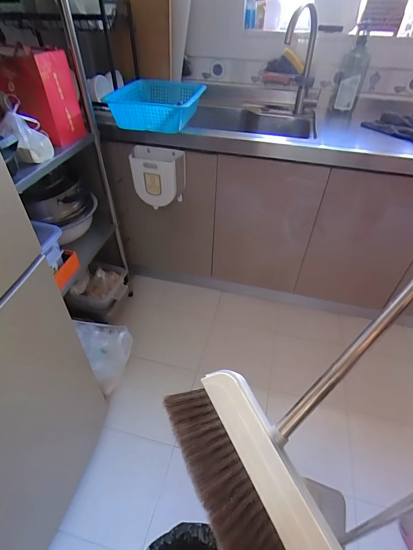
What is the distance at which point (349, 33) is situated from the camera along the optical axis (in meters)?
1.243

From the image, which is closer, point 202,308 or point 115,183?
point 115,183

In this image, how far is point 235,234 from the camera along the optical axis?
232.2 cm

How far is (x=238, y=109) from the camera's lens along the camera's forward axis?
132.3cm

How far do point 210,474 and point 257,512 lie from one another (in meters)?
0.070

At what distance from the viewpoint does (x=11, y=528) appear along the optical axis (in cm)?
82.6

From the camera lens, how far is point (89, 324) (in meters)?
1.039

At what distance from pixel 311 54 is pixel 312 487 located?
162.1 cm

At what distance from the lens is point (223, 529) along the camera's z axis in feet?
1.225

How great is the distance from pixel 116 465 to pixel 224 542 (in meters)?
0.784

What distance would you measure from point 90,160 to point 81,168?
45mm

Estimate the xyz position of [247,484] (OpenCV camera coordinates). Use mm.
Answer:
(53, 268, 391)

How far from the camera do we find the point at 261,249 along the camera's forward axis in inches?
96.69

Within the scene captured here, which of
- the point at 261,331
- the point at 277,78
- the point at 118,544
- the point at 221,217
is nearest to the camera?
the point at 118,544

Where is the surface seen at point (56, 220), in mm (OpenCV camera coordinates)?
(-514, -186, 1042)

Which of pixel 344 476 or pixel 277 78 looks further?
pixel 277 78

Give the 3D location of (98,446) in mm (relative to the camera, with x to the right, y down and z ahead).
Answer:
(-368, 587, 1044)

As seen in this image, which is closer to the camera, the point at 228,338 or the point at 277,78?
the point at 277,78

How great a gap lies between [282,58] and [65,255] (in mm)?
1087

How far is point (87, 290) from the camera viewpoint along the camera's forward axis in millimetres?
1276

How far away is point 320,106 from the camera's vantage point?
1.329m

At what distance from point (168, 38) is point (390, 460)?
1.896 m

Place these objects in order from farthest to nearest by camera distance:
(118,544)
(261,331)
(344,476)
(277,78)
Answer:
(261,331) → (277,78) → (344,476) → (118,544)
